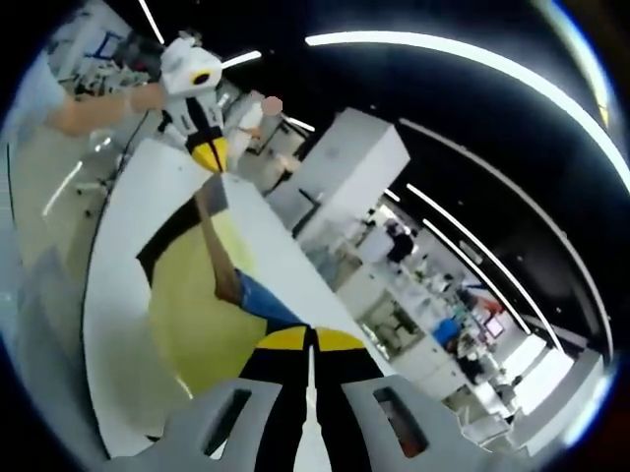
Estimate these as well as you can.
pixel (x=437, y=352) vs pixel (x=340, y=199) closest: pixel (x=437, y=352)
pixel (x=391, y=230) camera range: 5.1 m
camera-to-pixel (x=491, y=244) distance: 3.4 m
camera-to-pixel (x=290, y=282) distance: 1.0 m
pixel (x=430, y=334) camera distance: 1.8 m
